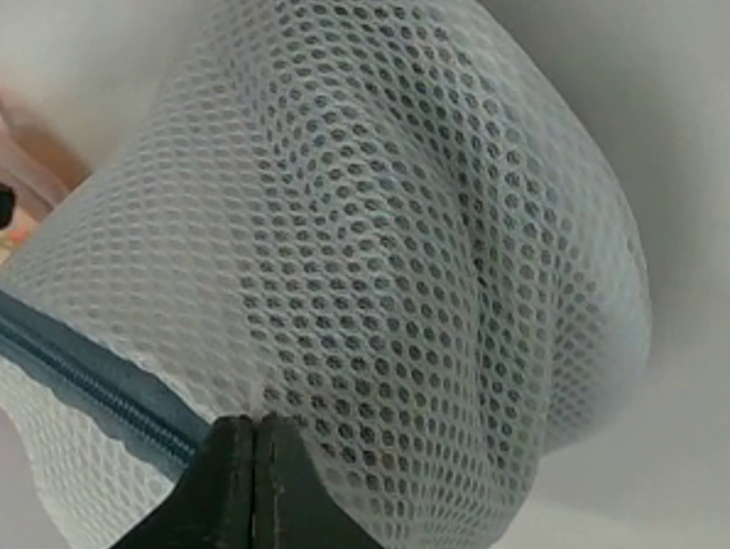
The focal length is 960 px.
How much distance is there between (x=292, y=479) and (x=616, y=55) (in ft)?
0.52

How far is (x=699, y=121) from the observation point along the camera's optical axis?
22.6cm

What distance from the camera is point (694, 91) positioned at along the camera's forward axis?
0.22m

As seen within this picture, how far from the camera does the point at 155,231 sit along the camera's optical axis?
0.18 metres

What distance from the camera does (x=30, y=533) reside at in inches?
29.83

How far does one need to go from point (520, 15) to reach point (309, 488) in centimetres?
17.1

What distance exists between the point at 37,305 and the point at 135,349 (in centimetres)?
2.7

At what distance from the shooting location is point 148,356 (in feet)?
0.56

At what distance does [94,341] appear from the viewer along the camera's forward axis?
174 millimetres

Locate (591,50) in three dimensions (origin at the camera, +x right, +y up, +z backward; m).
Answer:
(0.053, 0.053, -0.237)

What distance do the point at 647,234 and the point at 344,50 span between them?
0.326ft

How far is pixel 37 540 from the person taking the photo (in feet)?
2.50

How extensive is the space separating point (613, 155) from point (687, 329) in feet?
0.16

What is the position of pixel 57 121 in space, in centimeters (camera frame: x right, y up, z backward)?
(-16.1, 8.0, -48.9)

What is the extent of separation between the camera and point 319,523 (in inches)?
3.81

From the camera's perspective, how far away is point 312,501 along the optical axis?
0.10 m

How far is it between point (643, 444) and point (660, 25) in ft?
0.41

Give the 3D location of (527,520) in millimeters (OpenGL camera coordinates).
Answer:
(58, -89, -351)
